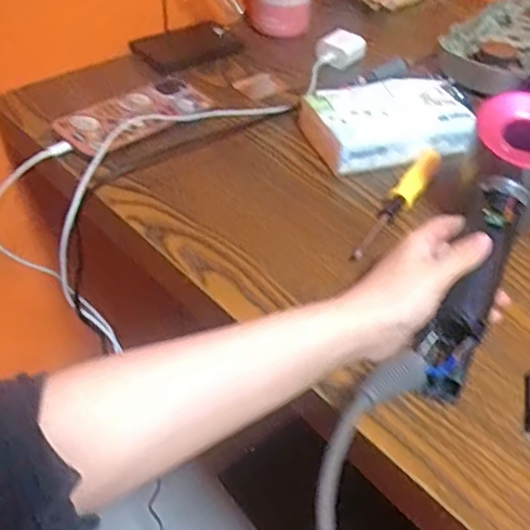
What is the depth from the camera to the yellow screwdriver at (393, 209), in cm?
50.1
